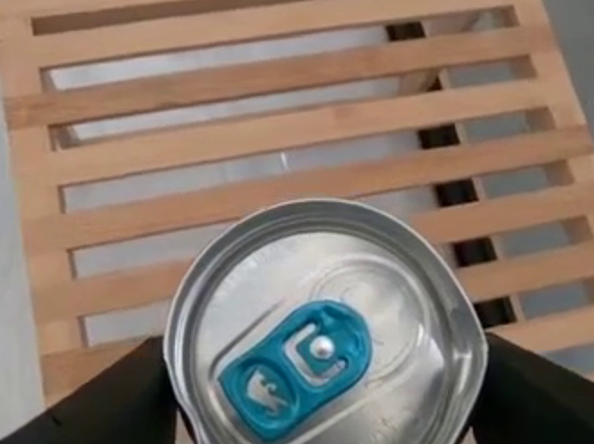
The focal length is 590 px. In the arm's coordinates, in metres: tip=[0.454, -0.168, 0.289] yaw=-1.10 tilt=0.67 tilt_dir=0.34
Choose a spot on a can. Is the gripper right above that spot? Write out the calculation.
Can: pixel (325, 345)
Where the gripper would land: (322, 374)
Gap right in the picture ≈ -0.002 m
Gap up in the picture ≈ 0.002 m
Picture right, in the arm's axes = (cos(yaw), sin(yaw)) = (cos(-1.10), sin(-1.10)) = (0.454, -0.891)
Picture up, in the arm's axes = (-sin(yaw), cos(yaw)) = (0.891, 0.454)
Move = gap right * picture right + gap up * picture up = -0.002 * (0.454, -0.891) + 0.002 * (0.891, 0.454) = (0.001, 0.003) m
New position = tip + move = (0.454, -0.168) + (0.001, 0.003) = (0.455, -0.165) m
Length of the move = sqrt(0.001^2 + 0.003^2) = 0.003 m
Lined up (within 0.02 m)? 0.003 < 0.02, so yes
